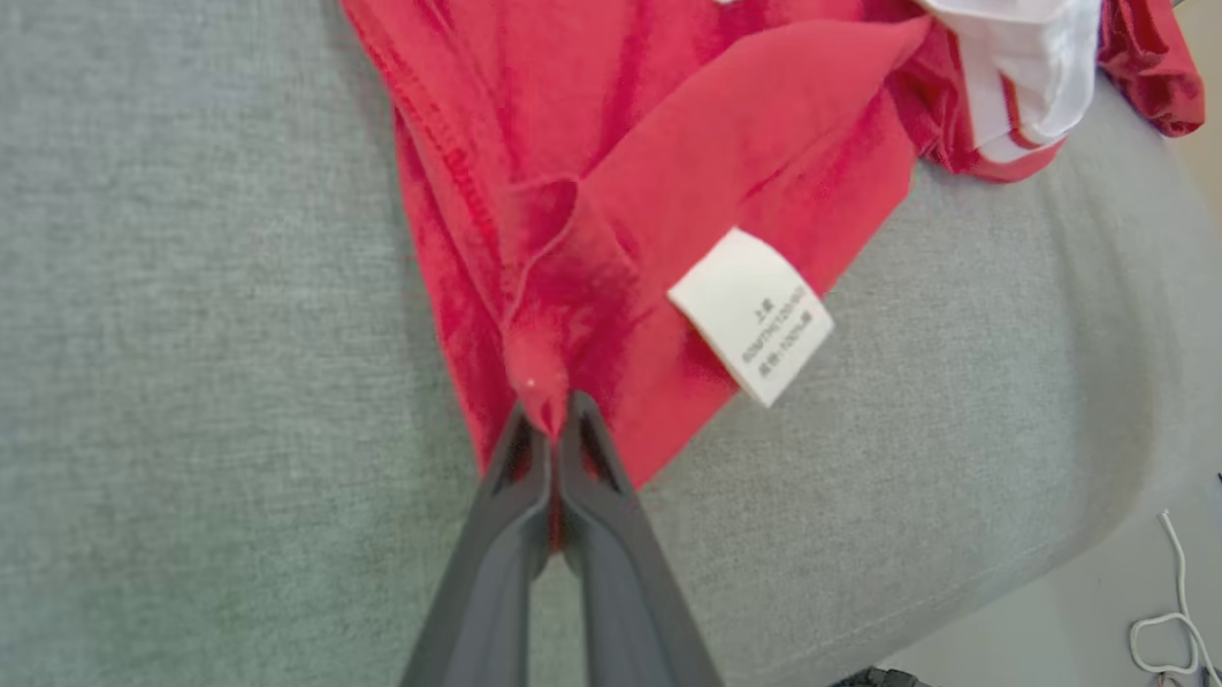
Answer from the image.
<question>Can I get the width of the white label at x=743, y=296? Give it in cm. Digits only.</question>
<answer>3.6</answer>
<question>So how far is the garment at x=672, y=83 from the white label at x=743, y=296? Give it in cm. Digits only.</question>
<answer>6.0</answer>
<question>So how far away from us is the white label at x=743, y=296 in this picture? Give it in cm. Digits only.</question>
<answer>13.6</answer>
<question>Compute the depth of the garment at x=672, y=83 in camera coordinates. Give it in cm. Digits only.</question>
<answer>15.1</answer>
